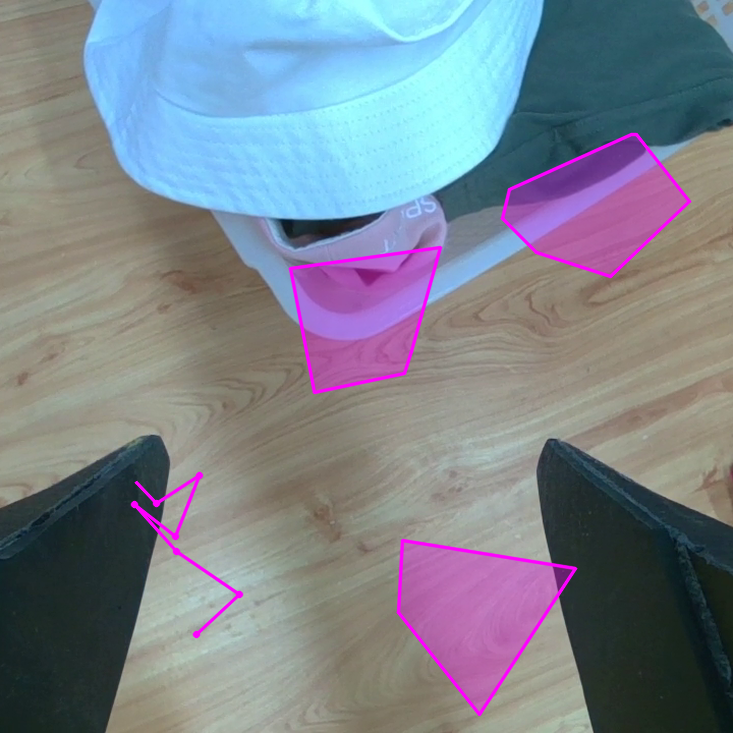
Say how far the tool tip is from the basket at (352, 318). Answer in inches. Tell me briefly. Right now, the basket at (352, 318) is 7.7 inches from the gripper tips.
